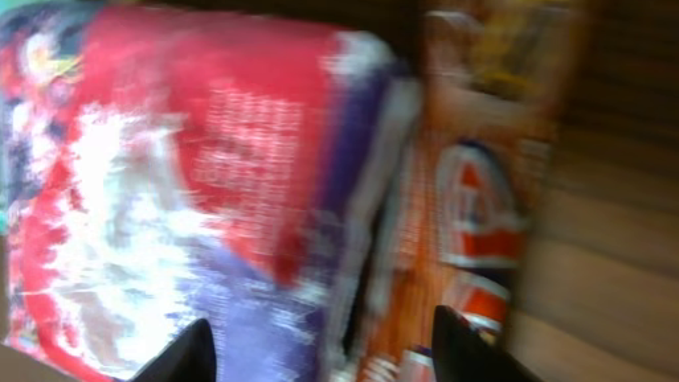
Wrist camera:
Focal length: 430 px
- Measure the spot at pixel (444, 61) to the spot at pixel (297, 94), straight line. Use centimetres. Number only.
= 5.1
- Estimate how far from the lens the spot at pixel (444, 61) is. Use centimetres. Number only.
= 12.3
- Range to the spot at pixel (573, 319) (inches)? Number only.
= 5.4
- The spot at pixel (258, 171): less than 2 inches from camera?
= No.
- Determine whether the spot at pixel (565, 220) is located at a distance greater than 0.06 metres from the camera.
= Yes.
